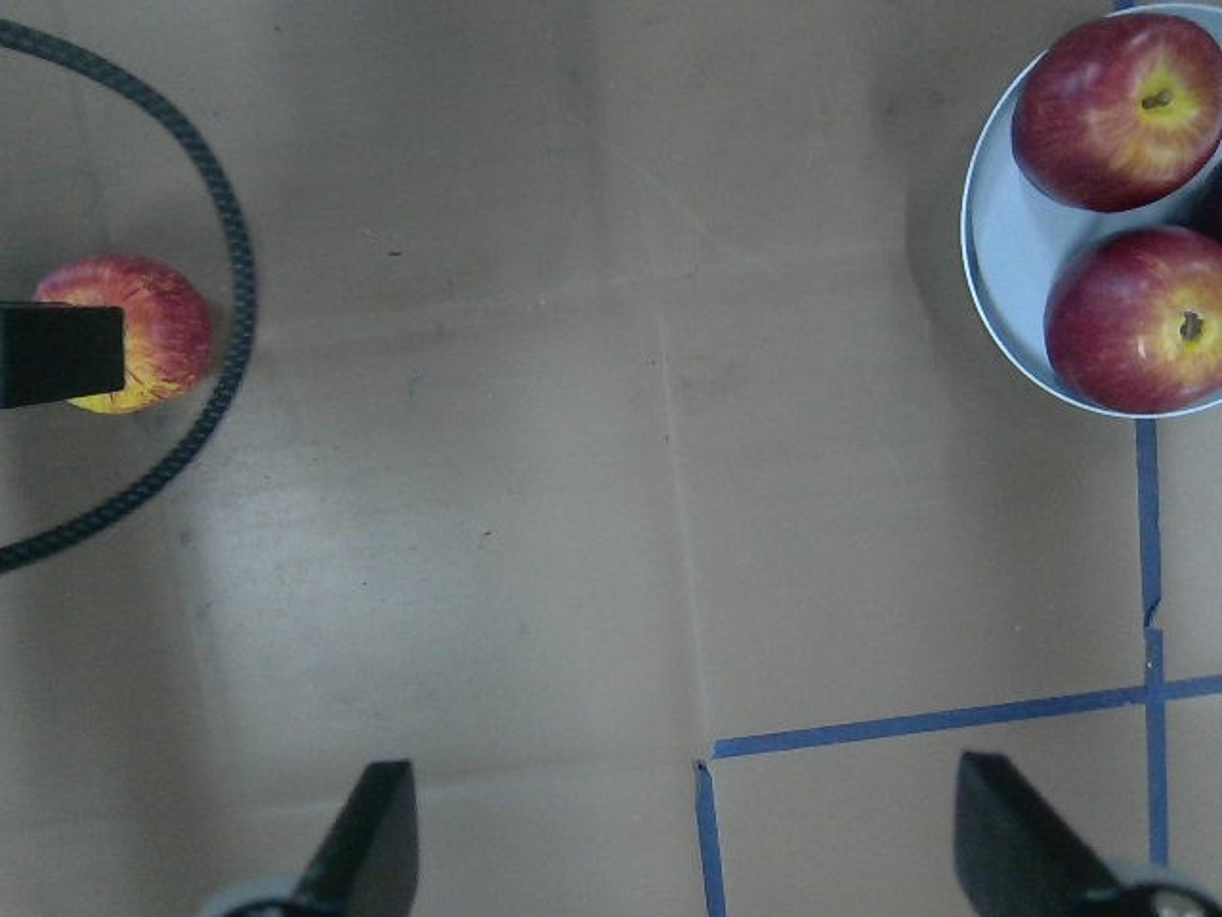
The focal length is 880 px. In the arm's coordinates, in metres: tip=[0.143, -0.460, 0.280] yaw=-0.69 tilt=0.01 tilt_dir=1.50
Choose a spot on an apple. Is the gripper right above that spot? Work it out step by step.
Apple: at (167, 323)
Where the gripper would land: (644, 526)
Error right in the picture ~ -0.202 m
Error up in the picture ~ 0.099 m
Picture right, in the arm's axes = (cos(yaw), sin(yaw)) = (cos(-0.69), sin(-0.69)) = (0.771, -0.637)
Picture up, in the arm's axes = (-sin(yaw), cos(yaw)) = (0.637, 0.771)
Move = error right * picture right + error up * picture up = -0.202 * (0.771, -0.637) + 0.099 * (0.637, 0.771) = (-0.093, 0.205) m
New position = tip + move = (0.143, -0.460) + (-0.093, 0.205) = (0.050, -0.255) m
Distance to move = sqrt((-0.093)**2 + 0.205**2) = 0.225 m
Lined up (within 0.02 m)? 0.225 >= 0.02, so no
